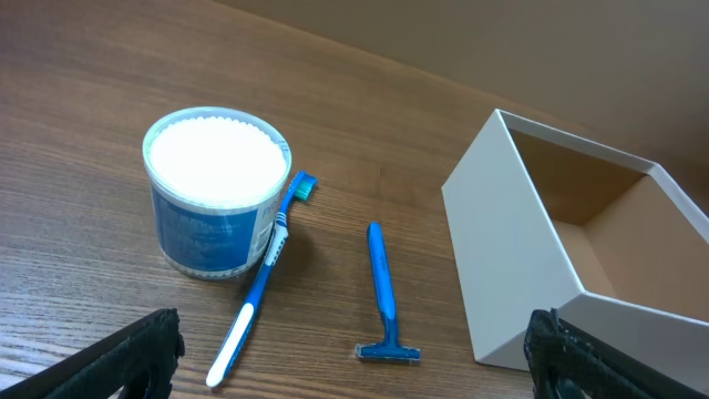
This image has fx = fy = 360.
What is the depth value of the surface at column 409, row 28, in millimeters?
546
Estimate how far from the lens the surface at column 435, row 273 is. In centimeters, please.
30.3
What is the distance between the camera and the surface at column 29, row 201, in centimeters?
23.1
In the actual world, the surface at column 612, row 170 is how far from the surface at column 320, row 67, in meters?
0.364
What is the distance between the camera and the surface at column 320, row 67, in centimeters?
48.6
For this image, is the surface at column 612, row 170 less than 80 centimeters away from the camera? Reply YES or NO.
YES.
